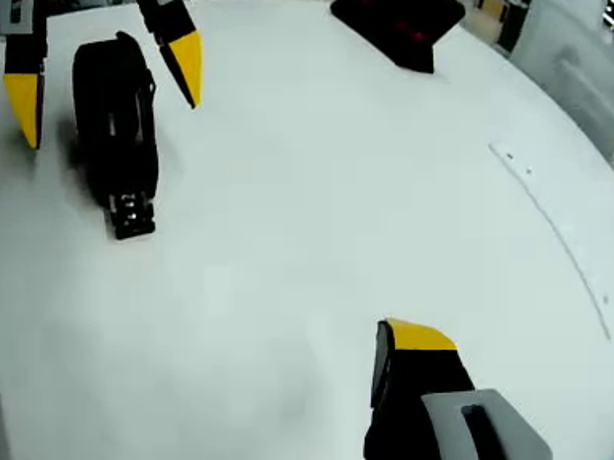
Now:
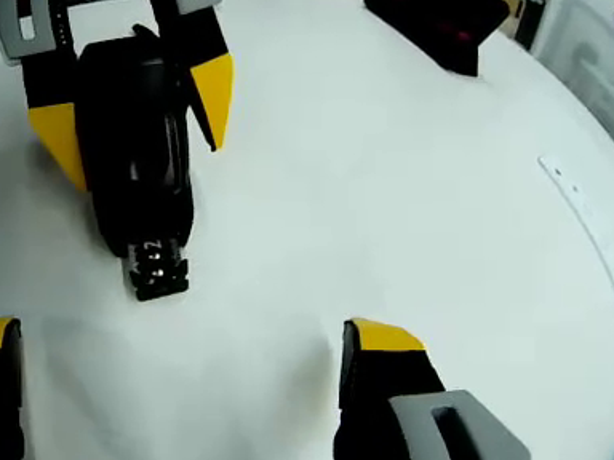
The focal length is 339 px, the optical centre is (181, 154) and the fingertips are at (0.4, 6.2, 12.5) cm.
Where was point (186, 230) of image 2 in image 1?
[154, 189]
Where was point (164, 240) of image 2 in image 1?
[137, 192]
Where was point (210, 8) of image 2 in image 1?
out of view
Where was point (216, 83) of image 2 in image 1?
[189, 53]
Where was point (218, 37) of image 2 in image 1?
[188, 20]
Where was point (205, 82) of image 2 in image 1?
[180, 52]
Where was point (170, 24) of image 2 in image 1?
[151, 13]
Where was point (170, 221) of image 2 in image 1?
[139, 174]
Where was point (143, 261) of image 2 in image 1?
[120, 207]
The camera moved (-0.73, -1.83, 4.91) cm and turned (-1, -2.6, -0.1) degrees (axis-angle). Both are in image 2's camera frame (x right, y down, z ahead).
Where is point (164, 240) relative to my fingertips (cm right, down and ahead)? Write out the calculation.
Same point in image 1: (137, 192)
Lens distortion: small
Without the rotation = (137, 192) rotated by (1, 2.6, 0.1) degrees = (153, 186)
Disparity in y = 186 - 240 = -54 px
Pixels from centre = 186 - 154 = 32 px
Depth = (focal length · move down - pixels from centre · move ahead) / disparity = (339 · (-1.83) - 32 · 4.91) / (-54) = (-620.37 - 157.12) / (-54) = -777.49 / (-54) = 14.4 cm
Right of the camera = (x - centre x) · depth / focal length = (164 - 181) · 14.4 / 339 = -0.7 cm
Down from the camera = (y - centre y) · depth / focal length = (240 - 154) · 14.4 / 339 = 3.7 cm
From the fingertips = (right, down, depth) - fingertips = (-0.7, 3.7, 14.4) - (0.4, 6.2, 12.5) = (-1.1, -2.5, 1.9) cm
Between the fingers? no
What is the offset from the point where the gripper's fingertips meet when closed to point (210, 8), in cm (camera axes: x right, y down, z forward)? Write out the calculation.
Same point in image 1: out of view, so can't triangulate
Depth by eye ≈ 13.9 cm
Right of the camera ≈ 1.2 cm
Down from the camera ≈ -6.4 cm
From the fingertips = (right, down, depth) - fingertips = (1.2, -6.4, 13.9) - (0.4, 6.2, 12.5) = (0.8, -12.6, 1.4) cm
Between the fingers? no
